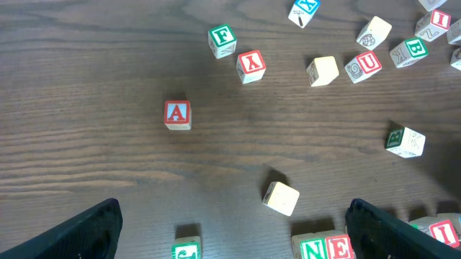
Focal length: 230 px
From the camera's view, is the claim 'the green-lettered cube at pixel x=405, y=140 is not right of the block at pixel x=282, y=195' mistaken?
A) yes B) no
A
Slicing the image top to bottom at a point between the green-lettered cube at pixel x=405, y=140 and the block at pixel x=282, y=195, would the block at pixel x=282, y=195 be in the left or right half?
A) right B) left
B
